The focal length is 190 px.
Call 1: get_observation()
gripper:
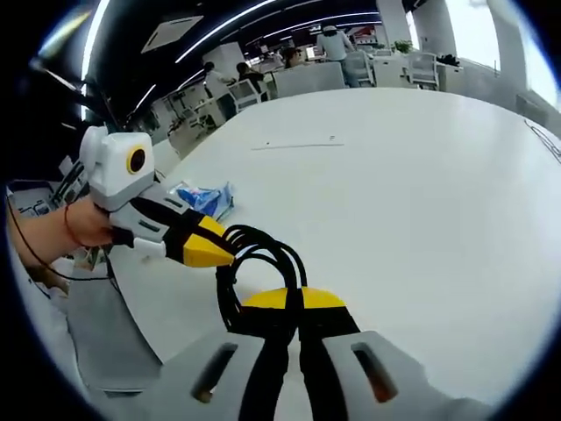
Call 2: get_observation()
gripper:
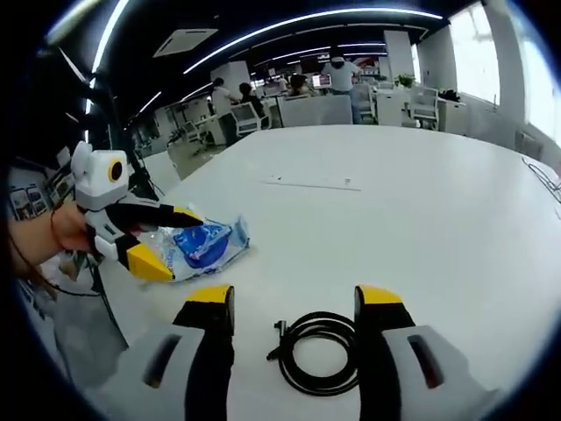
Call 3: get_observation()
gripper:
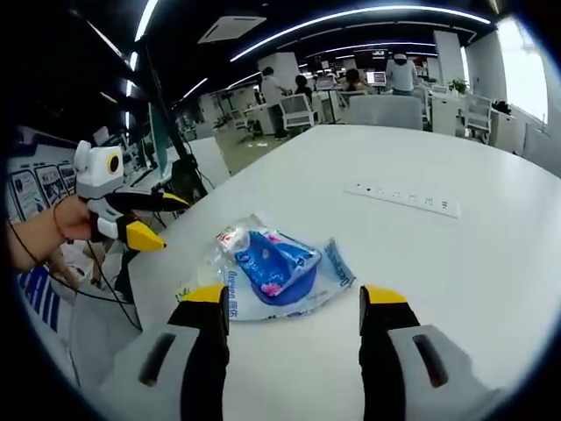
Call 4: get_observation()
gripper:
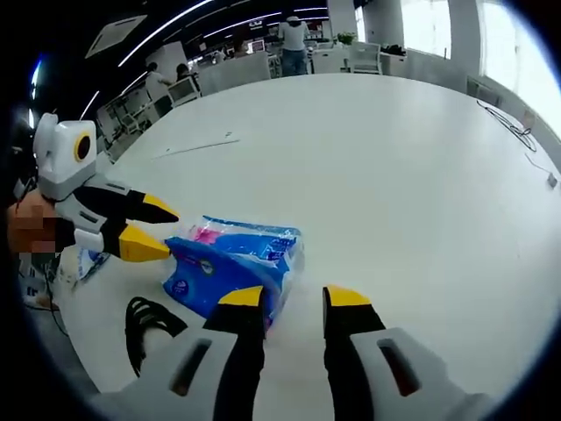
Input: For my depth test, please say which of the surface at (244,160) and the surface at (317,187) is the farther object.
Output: surface at (244,160)
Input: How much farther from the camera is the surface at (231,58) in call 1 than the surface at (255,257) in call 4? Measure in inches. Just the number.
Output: 143.1
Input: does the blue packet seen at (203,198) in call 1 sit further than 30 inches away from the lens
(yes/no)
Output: No
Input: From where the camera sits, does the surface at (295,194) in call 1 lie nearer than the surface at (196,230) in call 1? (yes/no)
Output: No
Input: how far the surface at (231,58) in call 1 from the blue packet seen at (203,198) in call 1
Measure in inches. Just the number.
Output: 217.4
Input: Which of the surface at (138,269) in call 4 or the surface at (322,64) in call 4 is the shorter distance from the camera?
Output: surface at (138,269) in call 4
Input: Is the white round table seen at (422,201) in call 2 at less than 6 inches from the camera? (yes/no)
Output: No
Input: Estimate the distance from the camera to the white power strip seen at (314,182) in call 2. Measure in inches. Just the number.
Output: 19.1
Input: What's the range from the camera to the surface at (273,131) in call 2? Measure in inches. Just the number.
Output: 41.7
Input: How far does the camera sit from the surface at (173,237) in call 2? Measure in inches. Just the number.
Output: 14.9
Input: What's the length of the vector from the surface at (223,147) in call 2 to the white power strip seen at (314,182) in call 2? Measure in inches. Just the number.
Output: 157.8
